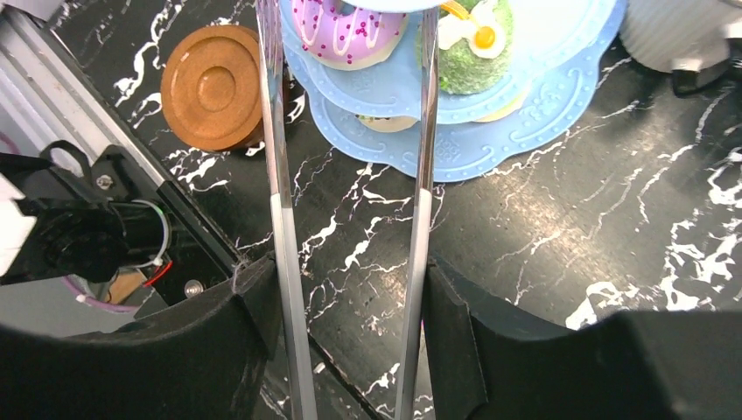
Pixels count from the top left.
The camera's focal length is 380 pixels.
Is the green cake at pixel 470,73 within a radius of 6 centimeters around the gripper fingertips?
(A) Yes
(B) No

B

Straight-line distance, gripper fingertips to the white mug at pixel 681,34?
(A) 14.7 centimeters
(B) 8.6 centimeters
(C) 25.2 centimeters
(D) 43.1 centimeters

C

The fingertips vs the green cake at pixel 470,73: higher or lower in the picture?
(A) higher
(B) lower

B

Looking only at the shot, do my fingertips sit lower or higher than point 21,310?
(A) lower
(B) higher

B

